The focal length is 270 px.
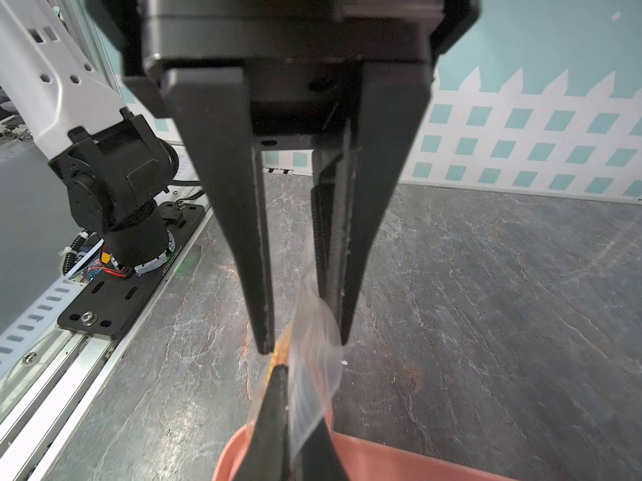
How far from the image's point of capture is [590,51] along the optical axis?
415 mm

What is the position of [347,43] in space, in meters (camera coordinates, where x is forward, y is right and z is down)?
(0.064, 0.006, -0.044)

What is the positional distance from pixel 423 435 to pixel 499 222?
0.306 meters

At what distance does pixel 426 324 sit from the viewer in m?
0.281

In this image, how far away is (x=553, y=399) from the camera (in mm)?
242

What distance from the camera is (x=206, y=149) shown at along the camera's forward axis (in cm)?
6.5

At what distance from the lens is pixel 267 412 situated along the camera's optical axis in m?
0.072

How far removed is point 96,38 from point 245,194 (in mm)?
622

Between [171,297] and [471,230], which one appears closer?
[171,297]

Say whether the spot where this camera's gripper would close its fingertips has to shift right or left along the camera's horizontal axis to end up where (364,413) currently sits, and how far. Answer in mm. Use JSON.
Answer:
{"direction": "right", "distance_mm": 43}

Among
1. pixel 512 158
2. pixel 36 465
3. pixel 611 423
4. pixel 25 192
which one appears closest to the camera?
pixel 36 465

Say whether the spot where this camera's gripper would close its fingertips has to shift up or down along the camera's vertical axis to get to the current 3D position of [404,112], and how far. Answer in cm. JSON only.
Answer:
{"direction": "up", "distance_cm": 8.0}

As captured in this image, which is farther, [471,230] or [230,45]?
[471,230]

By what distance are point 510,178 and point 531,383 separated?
402 mm

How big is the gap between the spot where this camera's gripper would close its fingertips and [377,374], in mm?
167

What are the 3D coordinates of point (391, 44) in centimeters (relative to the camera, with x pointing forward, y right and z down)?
(6.7, 1.7, -4.5)

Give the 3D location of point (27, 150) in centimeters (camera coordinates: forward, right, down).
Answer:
(48.5, -60.2, -17.2)

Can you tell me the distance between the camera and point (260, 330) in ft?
0.280

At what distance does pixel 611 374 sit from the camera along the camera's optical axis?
0.261 meters

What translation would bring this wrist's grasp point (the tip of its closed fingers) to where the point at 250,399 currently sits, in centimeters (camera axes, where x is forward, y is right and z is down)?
(12.1, -4.8, 7.2)

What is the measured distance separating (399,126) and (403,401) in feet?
0.716

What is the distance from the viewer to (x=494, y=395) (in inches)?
9.42

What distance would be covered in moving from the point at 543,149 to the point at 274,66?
59.5 centimetres

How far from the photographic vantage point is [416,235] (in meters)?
0.380

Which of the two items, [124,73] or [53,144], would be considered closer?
[124,73]

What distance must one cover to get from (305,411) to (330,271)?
0.039 metres

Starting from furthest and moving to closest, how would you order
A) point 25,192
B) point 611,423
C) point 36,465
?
point 25,192 → point 611,423 → point 36,465
